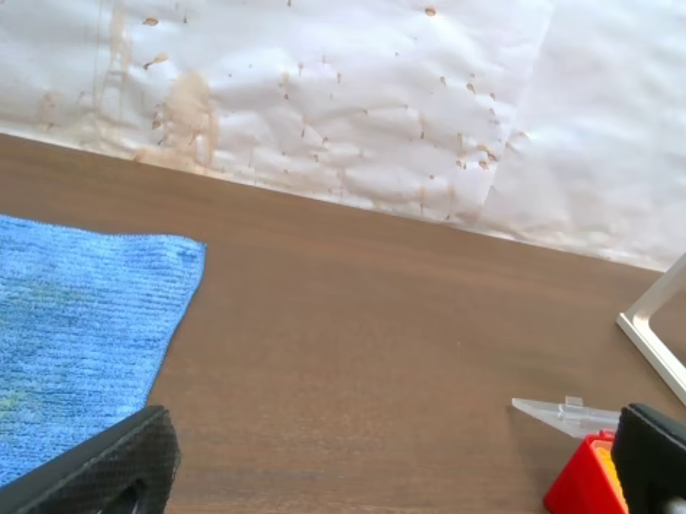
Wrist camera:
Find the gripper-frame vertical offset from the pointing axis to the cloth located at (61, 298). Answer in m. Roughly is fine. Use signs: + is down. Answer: 0.10
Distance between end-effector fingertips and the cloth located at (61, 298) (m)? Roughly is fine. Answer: 0.33
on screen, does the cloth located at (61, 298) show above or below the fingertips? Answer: above
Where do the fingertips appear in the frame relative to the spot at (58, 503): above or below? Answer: above
